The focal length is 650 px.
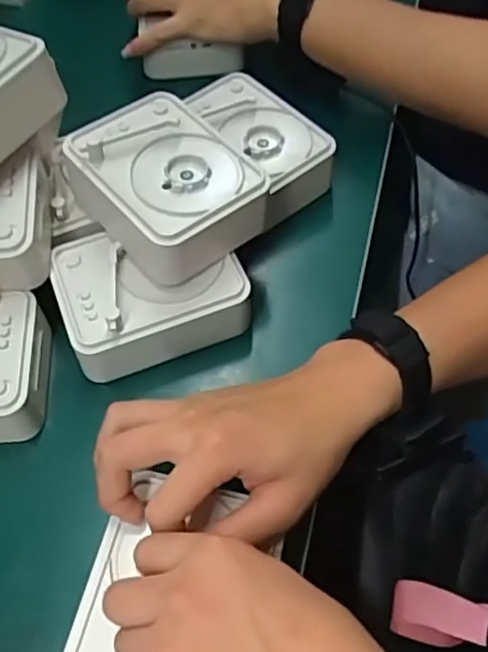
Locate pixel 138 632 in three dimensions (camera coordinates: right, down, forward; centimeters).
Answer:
(-4.6, 13.2, 27.5)

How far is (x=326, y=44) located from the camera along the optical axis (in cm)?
52.2

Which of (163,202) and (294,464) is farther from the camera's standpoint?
(163,202)

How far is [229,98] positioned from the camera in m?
0.542

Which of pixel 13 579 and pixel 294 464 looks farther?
pixel 13 579

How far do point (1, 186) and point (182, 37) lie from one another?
0.246m

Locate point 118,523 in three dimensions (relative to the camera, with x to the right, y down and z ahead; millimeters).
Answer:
(-69, 108, 350)

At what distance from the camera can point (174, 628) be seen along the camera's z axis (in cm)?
25.5

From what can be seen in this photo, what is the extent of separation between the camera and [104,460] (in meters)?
0.334

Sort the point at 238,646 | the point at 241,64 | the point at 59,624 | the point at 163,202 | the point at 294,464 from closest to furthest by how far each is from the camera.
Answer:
the point at 238,646 → the point at 294,464 → the point at 59,624 → the point at 163,202 → the point at 241,64

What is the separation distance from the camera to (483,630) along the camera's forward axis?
17.07 inches

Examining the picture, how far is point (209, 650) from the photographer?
9.89 inches

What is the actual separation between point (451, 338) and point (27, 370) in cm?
26.3

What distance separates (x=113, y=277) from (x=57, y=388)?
0.087 meters

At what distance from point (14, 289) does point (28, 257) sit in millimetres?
31

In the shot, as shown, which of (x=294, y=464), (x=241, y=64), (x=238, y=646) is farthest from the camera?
(x=241, y=64)

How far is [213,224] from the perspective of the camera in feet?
1.368

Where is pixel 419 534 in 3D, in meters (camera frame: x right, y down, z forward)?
(0.149, 0.177, 0.558)

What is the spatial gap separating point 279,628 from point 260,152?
14.11 inches

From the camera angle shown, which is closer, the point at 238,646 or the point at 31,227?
the point at 238,646

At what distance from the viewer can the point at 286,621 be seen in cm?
25.8

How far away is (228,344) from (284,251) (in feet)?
0.326

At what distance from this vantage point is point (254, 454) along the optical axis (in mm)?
325
